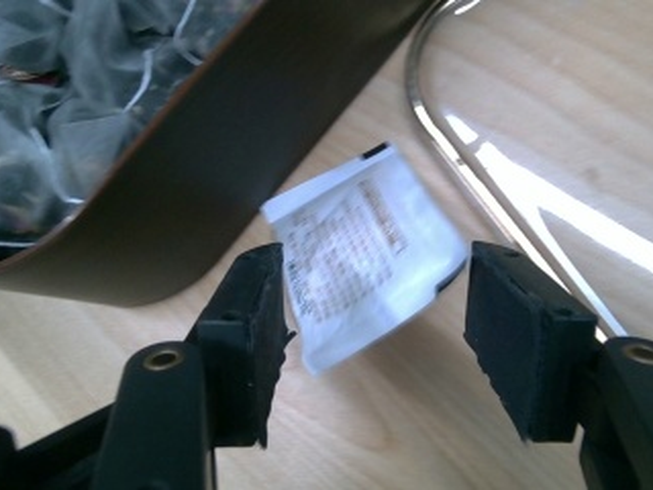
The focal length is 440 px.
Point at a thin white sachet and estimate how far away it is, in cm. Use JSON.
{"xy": [374, 250], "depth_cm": 13.2}
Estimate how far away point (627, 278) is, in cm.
12.8
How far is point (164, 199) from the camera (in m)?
0.110
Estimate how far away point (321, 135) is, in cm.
15.4
